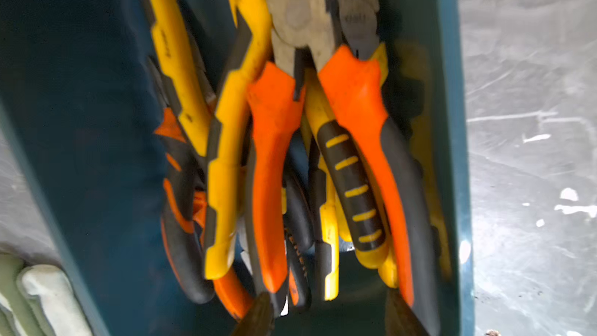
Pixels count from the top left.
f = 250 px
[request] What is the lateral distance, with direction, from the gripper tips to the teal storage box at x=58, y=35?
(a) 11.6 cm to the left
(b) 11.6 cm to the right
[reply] a
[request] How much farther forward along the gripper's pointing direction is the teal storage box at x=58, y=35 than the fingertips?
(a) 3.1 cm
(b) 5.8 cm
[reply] b
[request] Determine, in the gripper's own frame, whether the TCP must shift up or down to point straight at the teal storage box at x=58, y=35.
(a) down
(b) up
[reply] b
